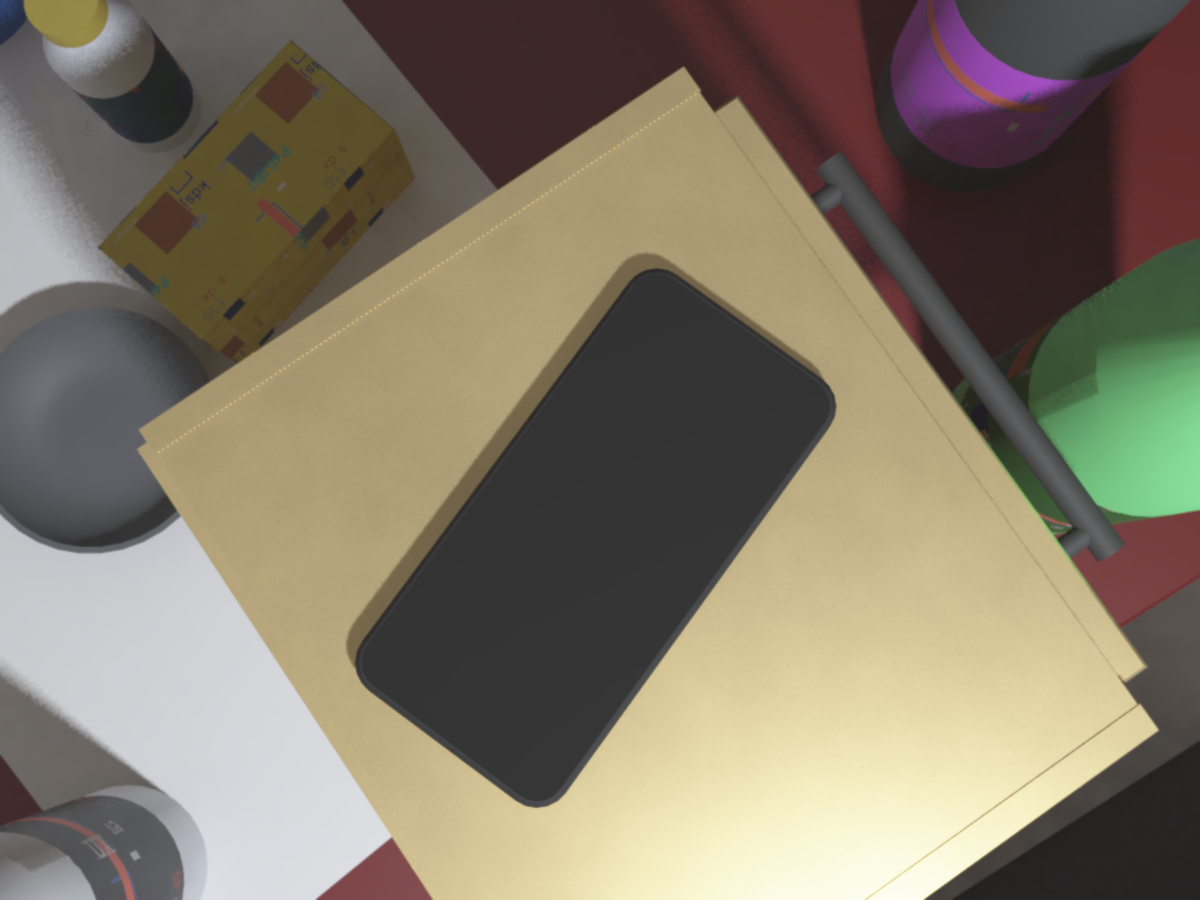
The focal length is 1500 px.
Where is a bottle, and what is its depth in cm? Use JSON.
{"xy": [119, 69], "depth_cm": 63.9}
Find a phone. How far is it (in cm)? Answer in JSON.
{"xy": [595, 537], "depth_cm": 41.9}
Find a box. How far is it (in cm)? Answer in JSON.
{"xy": [262, 205], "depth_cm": 65.6}
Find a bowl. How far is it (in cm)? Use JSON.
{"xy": [88, 427], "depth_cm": 71.6}
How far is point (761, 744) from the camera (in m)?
0.421
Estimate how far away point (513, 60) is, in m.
0.741
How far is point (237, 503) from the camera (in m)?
0.428
